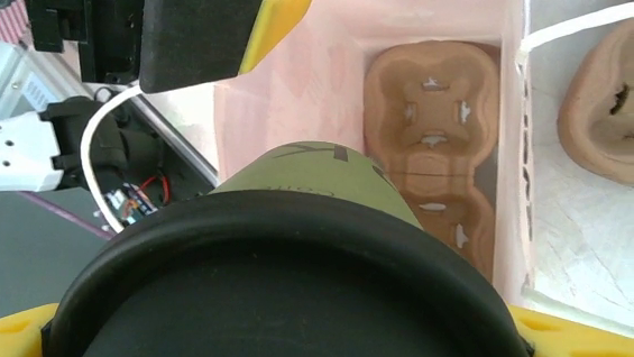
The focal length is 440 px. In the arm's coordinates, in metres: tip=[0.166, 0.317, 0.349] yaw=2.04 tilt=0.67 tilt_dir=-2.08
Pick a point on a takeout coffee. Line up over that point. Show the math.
Takeout coffee: at (303, 194)
Where the gripper would land: (276, 327)
Error right in the image ≈ 0.015 m
Error up in the image ≈ 0.027 m
Image right, in the arm's axes = (cos(yaw), sin(yaw)) = (cos(2.04), sin(2.04)) = (-0.452, 0.892)
Image up, in the arm's axes = (-sin(yaw), cos(yaw)) = (-0.892, -0.452)
Move = error right × image right + error up × image up = 0.015 × (-0.452, 0.892) + 0.027 × (-0.892, -0.452) = (-0.031, 0.001) m
Goal = tip + move = (0.166, 0.317) + (-0.031, 0.001) = (0.135, 0.318) m
Length of the move = √((-0.031)² + 0.001²) = 0.031 m
Already lined up (within 0.02 m)? 0.031 ≥ 0.02, so no
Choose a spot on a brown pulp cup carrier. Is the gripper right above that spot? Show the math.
Brown pulp cup carrier: at (438, 143)
Where the gripper would land: (276, 327)
Error right in the image ≈ 0.015 m
Error up in the image ≈ 0.072 m
Image right, in the arm's axes = (cos(yaw), sin(yaw)) = (cos(2.04), sin(2.04)) = (-0.452, 0.892)
Image up, in the arm's axes = (-sin(yaw), cos(yaw)) = (-0.892, -0.452)
Move = error right × image right + error up × image up = 0.015 × (-0.452, 0.892) + 0.072 × (-0.892, -0.452) = (-0.071, -0.019) m
Goal = tip + move = (0.166, 0.317) + (-0.071, -0.019) = (0.095, 0.298) m
Length of the move = √((-0.071)² + (-0.019)²) = 0.073 m
Lined up (within 0.02 m)? 0.073 ≥ 0.02, so no
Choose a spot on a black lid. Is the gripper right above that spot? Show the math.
Black lid: at (286, 329)
Where the gripper would land: (276, 327)
Error right in the image ≈ 0.017 m
Error up in the image ≈ 0.011 m
Image right, in the arm's axes = (cos(yaw), sin(yaw)) = (cos(2.04), sin(2.04)) = (-0.452, 0.892)
Image up, in the arm's axes = (-sin(yaw), cos(yaw)) = (-0.892, -0.452)
Move = error right × image right + error up × image up = 0.017 × (-0.452, 0.892) + 0.011 × (-0.892, -0.452) = (-0.017, 0.010) m
Goal = tip + move = (0.166, 0.317) + (-0.017, 0.010) = (0.149, 0.327) m
Length of the move = √((-0.017)² + 0.010²) = 0.01972 m
Lined up (within 0.02 m)? 0.01972 < 0.02, so yes
